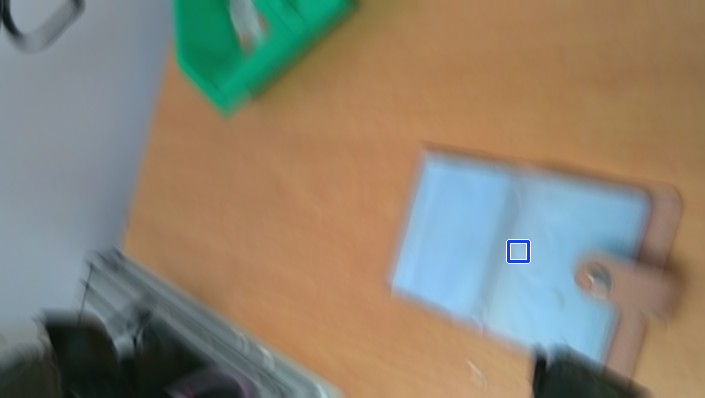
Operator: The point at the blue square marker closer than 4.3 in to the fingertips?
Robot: no
